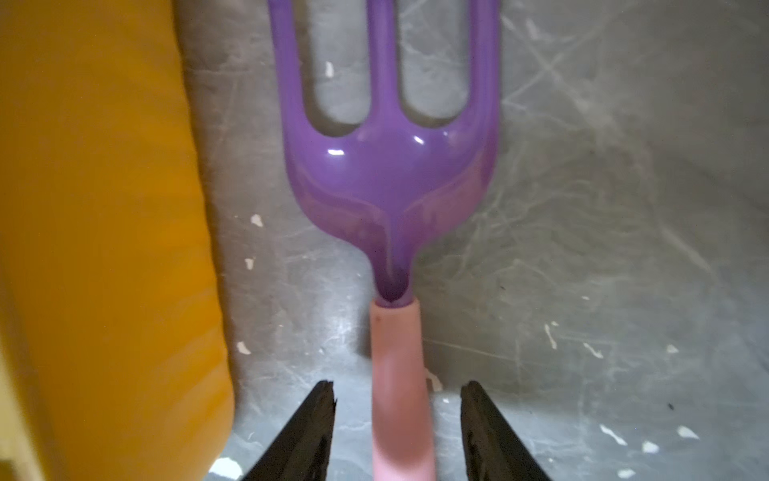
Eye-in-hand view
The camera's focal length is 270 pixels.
what is distance of the handle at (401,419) to the camera Approx. 9.2 cm
how much left or right till im lined up with the handle Right by 0.3 cm
In the camera on the hand, the handle is how much up or down from the gripper center line? Down by 0.4 cm
